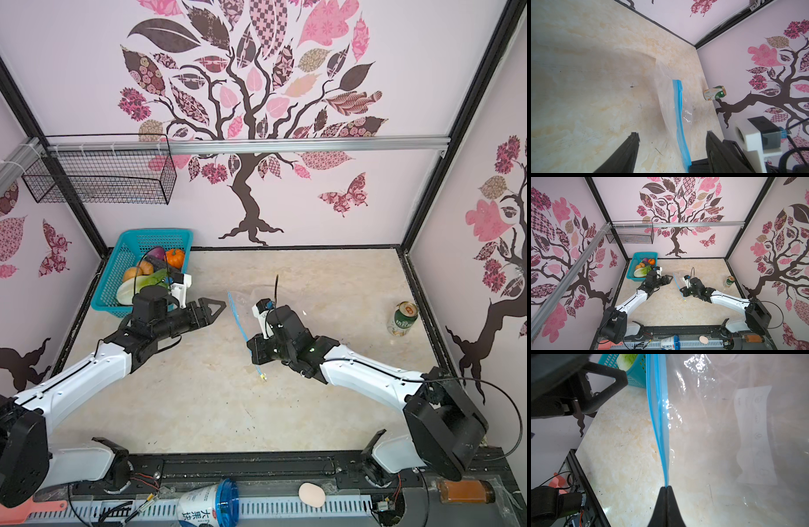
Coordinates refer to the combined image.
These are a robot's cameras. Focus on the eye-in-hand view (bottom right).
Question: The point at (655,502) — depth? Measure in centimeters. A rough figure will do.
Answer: 23 cm

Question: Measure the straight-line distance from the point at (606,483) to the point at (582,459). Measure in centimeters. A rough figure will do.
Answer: 22 cm

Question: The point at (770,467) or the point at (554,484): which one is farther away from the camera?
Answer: the point at (554,484)

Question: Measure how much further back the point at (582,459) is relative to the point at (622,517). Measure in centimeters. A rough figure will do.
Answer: 18 cm

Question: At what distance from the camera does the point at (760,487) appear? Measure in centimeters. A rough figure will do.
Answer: 16 cm

